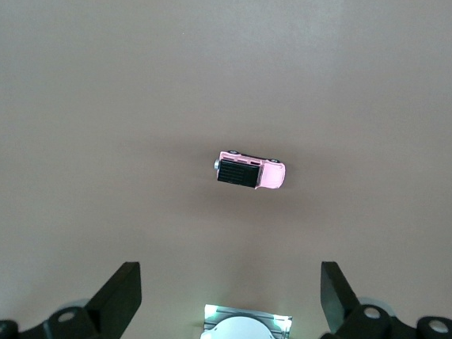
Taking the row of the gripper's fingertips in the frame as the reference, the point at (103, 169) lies above it.
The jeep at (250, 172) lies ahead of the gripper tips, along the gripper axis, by 38 centimeters.
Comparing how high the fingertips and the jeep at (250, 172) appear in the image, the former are lower.
